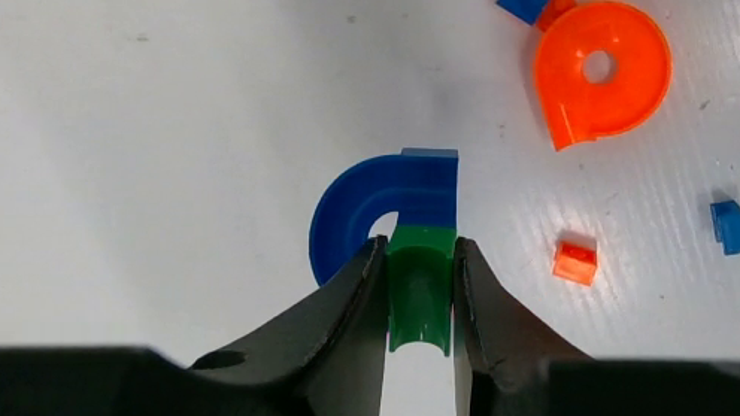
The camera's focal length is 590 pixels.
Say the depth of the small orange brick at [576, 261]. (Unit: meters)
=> 0.233 meters
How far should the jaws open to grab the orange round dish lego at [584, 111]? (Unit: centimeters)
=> 4.6 centimeters
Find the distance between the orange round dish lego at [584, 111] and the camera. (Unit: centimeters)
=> 21.3 centimeters
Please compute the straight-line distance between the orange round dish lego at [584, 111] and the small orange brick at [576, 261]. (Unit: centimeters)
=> 6.1 centimeters
